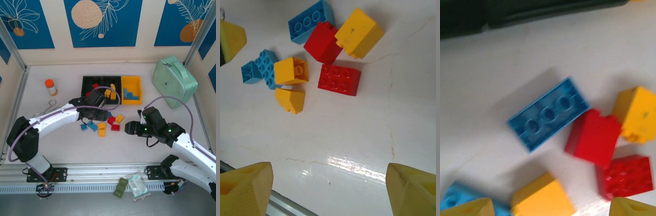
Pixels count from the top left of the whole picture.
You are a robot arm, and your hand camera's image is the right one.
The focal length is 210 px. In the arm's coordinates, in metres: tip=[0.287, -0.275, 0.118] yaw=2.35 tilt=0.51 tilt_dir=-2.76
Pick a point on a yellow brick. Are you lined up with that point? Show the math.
Yellow brick: at (542, 203)
Where the gripper would land: (527, 171)
Offset right in the image ≈ 0.009 m
Offset up in the image ≈ -0.021 m
Image right, in the arm's axes = (cos(yaw), sin(yaw)) = (cos(2.35), sin(2.35)) = (-0.703, 0.711)
Image up, in the arm's axes = (-sin(yaw), cos(yaw)) = (-0.711, -0.703)
Move = offset right × image right + offset up × image up = 0.009 × (-0.703, 0.711) + (-0.021) × (-0.711, -0.703) = (0.009, 0.021) m
New position = tip + move = (0.287, -0.275) + (0.009, 0.021) = (0.296, -0.254) m
Distance to move = √(0.009² + 0.021²) = 0.023 m
Lined up (within 0.02 m)? 0.023 ≥ 0.02, so no
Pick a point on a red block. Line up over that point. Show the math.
Red block: at (593, 138)
Where the gripper would land: (527, 171)
Offset right in the image ≈ 0.050 m
Offset up in the image ≈ 0.029 m
Image right, in the arm's axes = (cos(yaw), sin(yaw)) = (cos(2.35), sin(2.35)) = (-0.703, 0.711)
Image up, in the arm's axes = (-sin(yaw), cos(yaw)) = (-0.711, -0.703)
Move = offset right × image right + offset up × image up = 0.050 × (-0.703, 0.711) + 0.029 × (-0.711, -0.703) = (-0.056, 0.015) m
New position = tip + move = (0.287, -0.275) + (-0.056, 0.015) = (0.231, -0.260) m
Distance to move = √((-0.056)² + 0.015²) = 0.058 m
Already lined up (within 0.02 m)? 0.058 ≥ 0.02, so no
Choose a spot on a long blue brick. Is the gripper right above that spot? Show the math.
Long blue brick: at (548, 113)
Where the gripper would land: (527, 171)
Offset right in the image ≈ 0.015 m
Offset up in the image ≈ 0.050 m
Image right, in the arm's axes = (cos(yaw), sin(yaw)) = (cos(2.35), sin(2.35)) = (-0.703, 0.711)
Image up, in the arm's axes = (-sin(yaw), cos(yaw)) = (-0.711, -0.703)
Move = offset right × image right + offset up × image up = 0.015 × (-0.703, 0.711) + 0.050 × (-0.711, -0.703) = (-0.046, -0.024) m
New position = tip + move = (0.287, -0.275) + (-0.046, -0.024) = (0.241, -0.299) m
Distance to move = √((-0.046)² + (-0.024)²) = 0.052 m
Lined up (within 0.02 m)? 0.052 ≥ 0.02, so no
